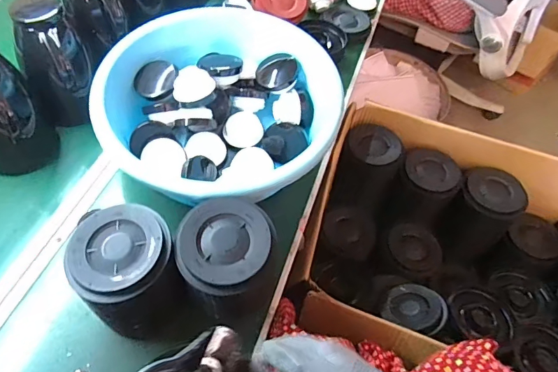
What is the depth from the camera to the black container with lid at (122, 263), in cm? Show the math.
Edges: (124, 203), (124, 337)
True size across the line of sight ~ 16.9 cm
Size in pixels = 337 - 203 = 134 px
Focal length ~ 410 px
Distance = focal length * true size / size in pixels = 410 * 16.9 / 134 = 51.7 cm
